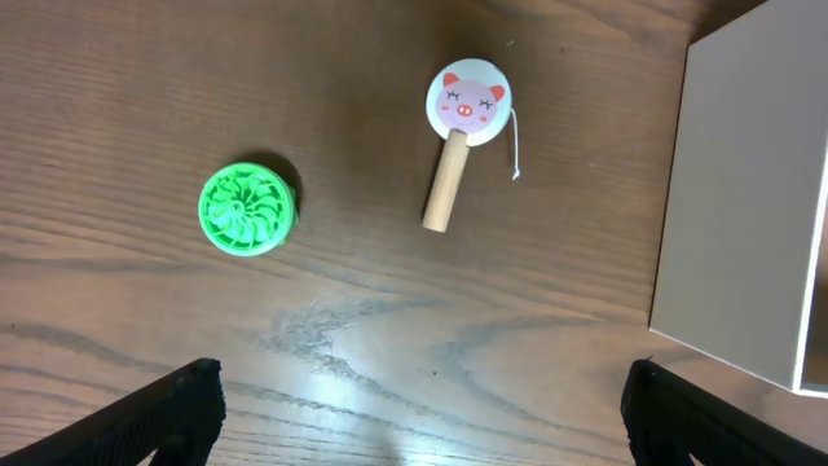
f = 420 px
Q: From the camera's view, the space between the white face disc and the green toy lies on which side of the green toy, right or left?
A: Right
Q: In the picture, if the white face disc slid a little to the right, would the sideways gap between the white face disc and the green toy widen?
A: Yes
Q: If the picture were flipped upside down, would the white face disc be below the green toy?
A: Yes
